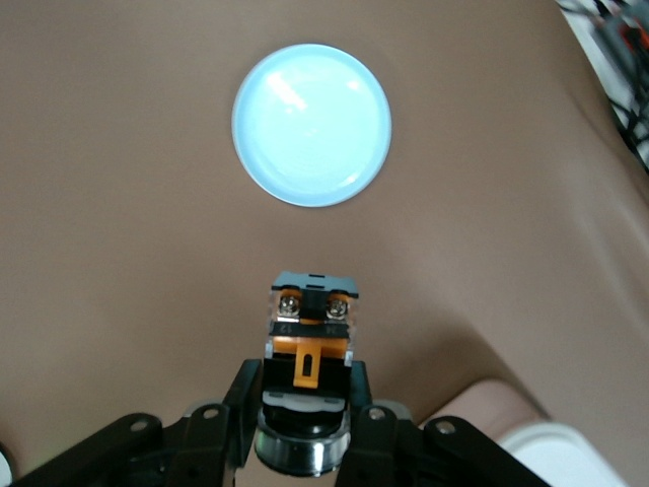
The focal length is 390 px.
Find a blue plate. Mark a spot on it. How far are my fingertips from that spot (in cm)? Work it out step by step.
Where the fingertips would meet: pixel (303, 396), depth: about 16.4 cm
Blue plate: pixel (311, 122), depth: about 47.9 cm
Ahead = object depth - fingertip depth = 47.9 - 16.4 = 31.5 cm
Right of the fingertips: about -0.9 cm
Down from the fingertips: about -21.5 cm
Distance = sqrt(ahead^2 + right^2 + down^2) = sqrt(31.5^2 + (-0.9)^2 + (-21.5)^2) = 38.1 cm
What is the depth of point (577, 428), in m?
0.615
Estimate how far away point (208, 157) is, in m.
0.485
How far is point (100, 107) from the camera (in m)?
0.463
